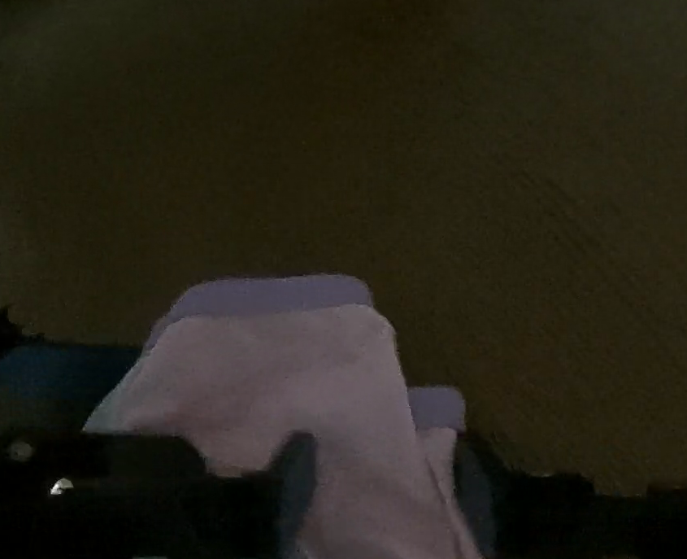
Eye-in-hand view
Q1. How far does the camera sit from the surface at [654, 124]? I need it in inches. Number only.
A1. 8.6

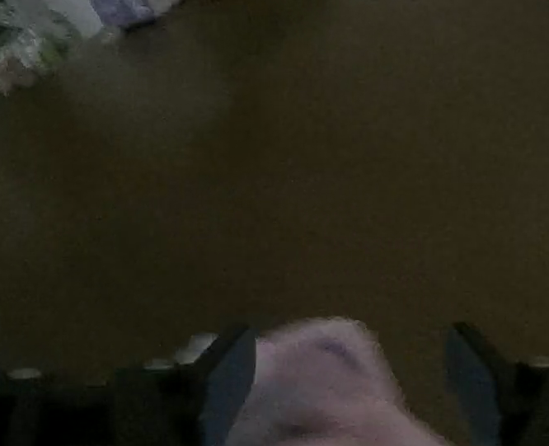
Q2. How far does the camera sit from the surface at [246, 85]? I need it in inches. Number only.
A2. 21.9

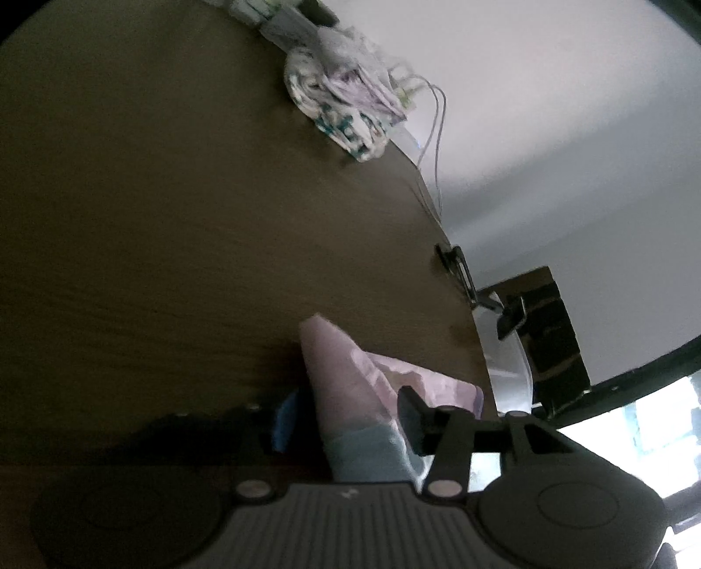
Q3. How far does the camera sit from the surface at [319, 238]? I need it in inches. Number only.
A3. 9.9

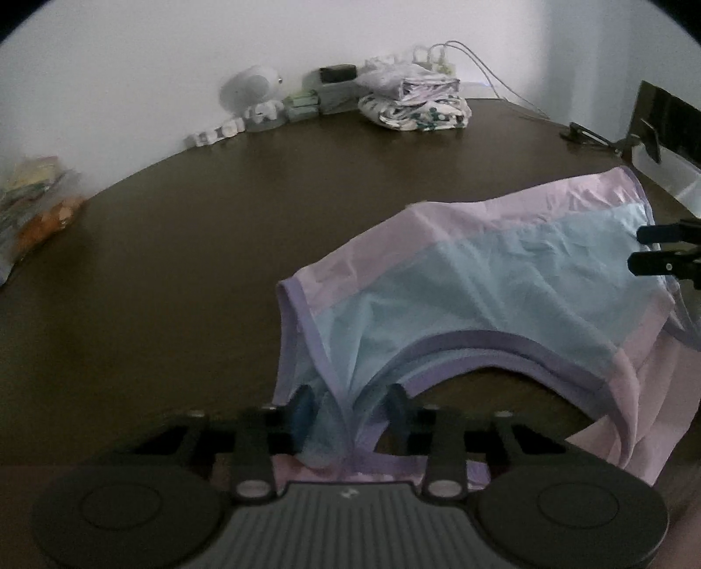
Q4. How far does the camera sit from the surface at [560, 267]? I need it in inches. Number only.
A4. 8.8

